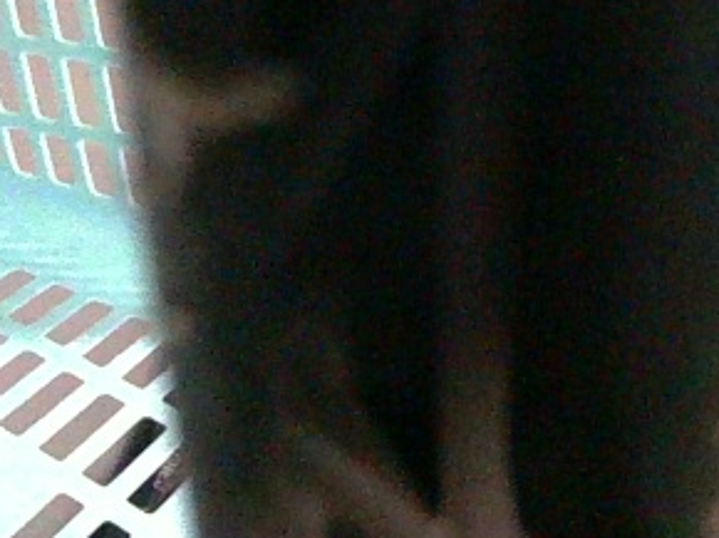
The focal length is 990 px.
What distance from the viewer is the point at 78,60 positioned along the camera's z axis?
296 mm

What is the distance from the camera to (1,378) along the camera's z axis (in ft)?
0.91

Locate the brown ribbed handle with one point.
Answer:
[477, 132]

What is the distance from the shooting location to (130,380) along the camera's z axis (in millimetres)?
274

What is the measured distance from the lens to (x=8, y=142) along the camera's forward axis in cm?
32.3

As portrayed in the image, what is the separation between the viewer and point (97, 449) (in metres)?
0.26
